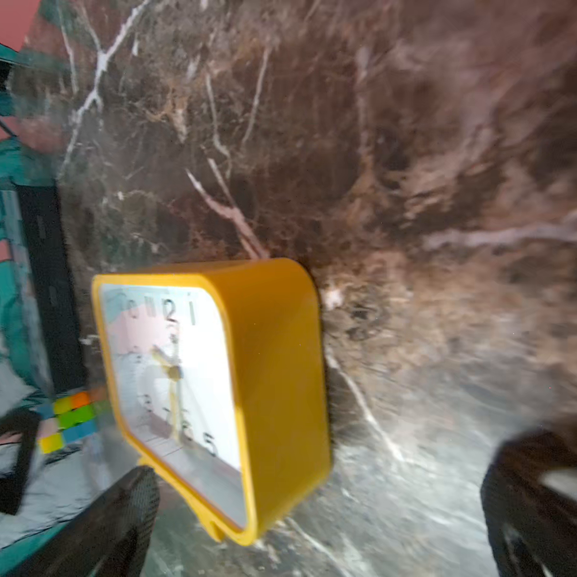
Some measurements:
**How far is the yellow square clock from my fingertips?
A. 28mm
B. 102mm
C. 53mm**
B. 102mm

